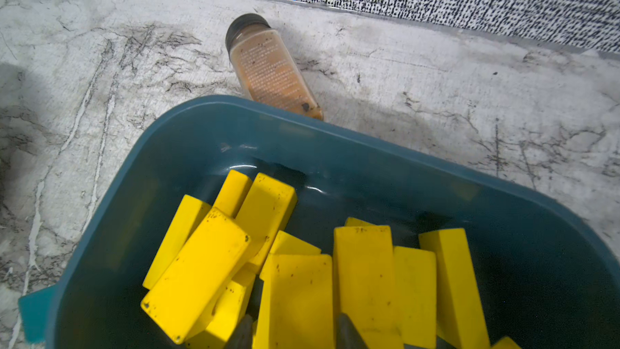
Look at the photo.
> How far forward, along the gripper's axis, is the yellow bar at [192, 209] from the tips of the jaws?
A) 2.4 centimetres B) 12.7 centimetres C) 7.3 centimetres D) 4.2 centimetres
C)
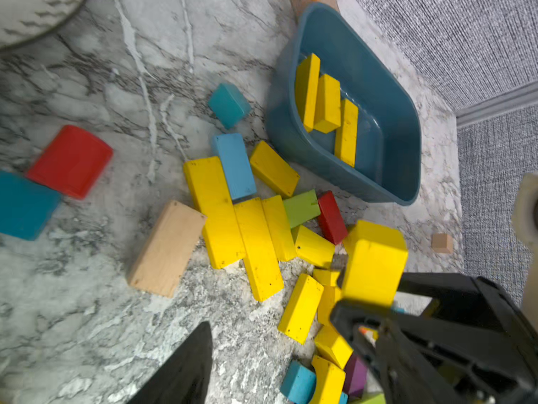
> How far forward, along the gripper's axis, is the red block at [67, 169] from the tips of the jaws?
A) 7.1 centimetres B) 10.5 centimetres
A)
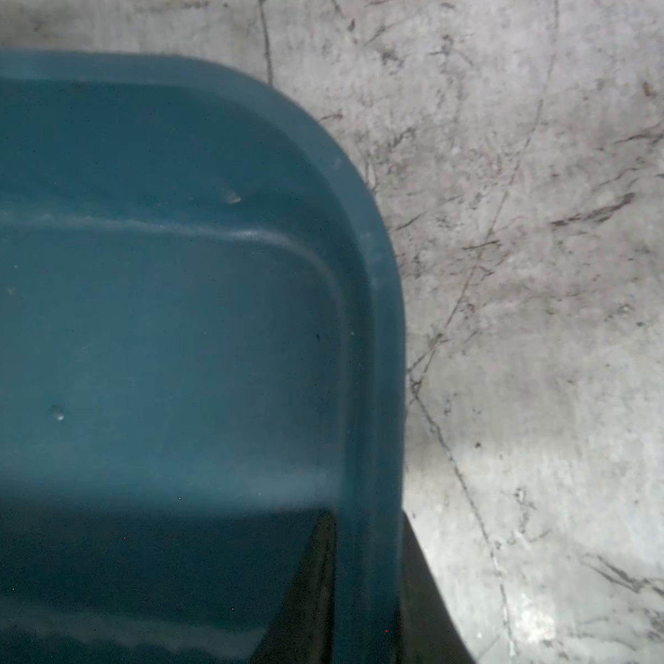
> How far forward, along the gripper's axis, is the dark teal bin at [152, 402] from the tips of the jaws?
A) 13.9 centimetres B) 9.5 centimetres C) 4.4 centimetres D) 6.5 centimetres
C)
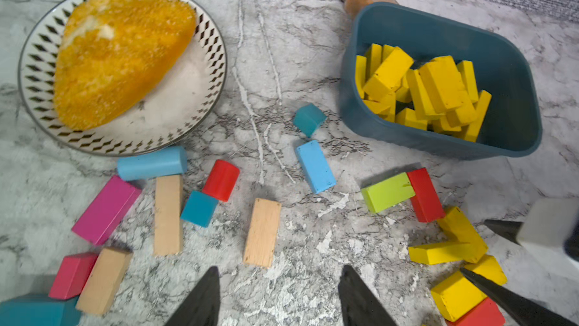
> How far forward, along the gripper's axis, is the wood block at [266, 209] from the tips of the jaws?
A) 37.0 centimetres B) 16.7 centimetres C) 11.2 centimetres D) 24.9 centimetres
C)
